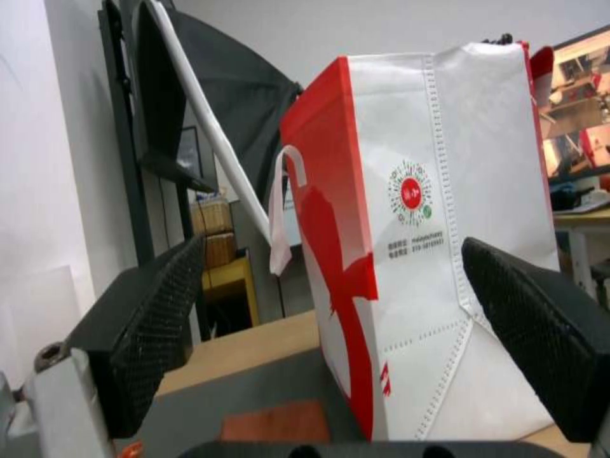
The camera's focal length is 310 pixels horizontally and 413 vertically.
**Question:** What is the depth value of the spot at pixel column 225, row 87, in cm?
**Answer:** 103.5 centimetres

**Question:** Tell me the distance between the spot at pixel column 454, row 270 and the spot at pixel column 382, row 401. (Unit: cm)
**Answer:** 10.7 centimetres

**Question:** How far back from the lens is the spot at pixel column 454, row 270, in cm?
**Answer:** 27.3 centimetres

